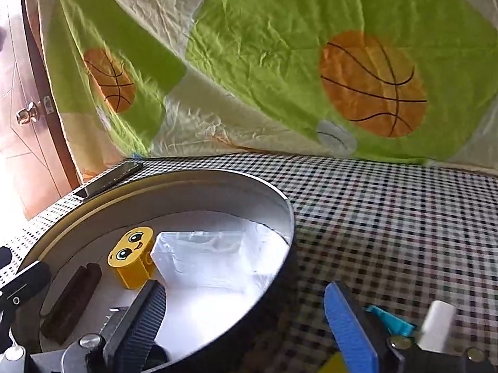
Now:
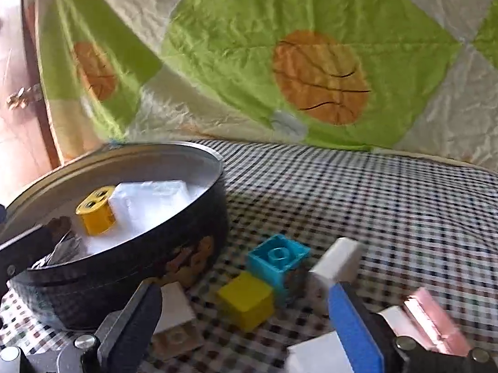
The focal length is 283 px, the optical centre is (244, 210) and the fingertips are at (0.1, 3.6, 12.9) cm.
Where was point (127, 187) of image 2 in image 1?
[171, 237]
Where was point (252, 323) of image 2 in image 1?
out of view
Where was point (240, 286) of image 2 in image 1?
out of view
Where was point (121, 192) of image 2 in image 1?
[165, 243]
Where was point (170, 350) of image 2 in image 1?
out of view
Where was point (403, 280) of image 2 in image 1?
[486, 333]
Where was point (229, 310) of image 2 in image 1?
out of view
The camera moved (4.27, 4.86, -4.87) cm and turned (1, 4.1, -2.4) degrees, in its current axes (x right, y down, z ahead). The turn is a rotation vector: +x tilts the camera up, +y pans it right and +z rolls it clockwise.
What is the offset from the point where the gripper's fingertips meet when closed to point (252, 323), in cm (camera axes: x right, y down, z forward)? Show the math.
Match in image 1: out of view, so can't triangulate
Depth by eye ~ 18.3 cm
Right of the camera ~ 0.6 cm
Down from the camera ~ 7.8 cm
From the fingertips = (right, down, depth) - fingertips = (0.6, 7.8, 18.3) - (0.1, 3.6, 12.9) = (0.5, 4.2, 5.4) cm
Would the fingertips close on that exact spot? no
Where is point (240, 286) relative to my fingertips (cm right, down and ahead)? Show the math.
Match in image 1: out of view, so can't triangulate
Depth by eye ~ 19.2 cm
Right of the camera = (x - centre x) * depth / focal length = (240 - 244) * 19.2 / 283 = -0.3 cm
Down from the camera = (y - centre y) * depth / focal length = (286 - 210) * 19.2 / 283 = 5.2 cm
From the fingertips = (right, down, depth) - fingertips = (-0.3, 5.2, 19.2) - (0.1, 3.6, 12.9) = (-0.4, 1.6, 6.3) cm
Would the fingertips close on that exact spot? no
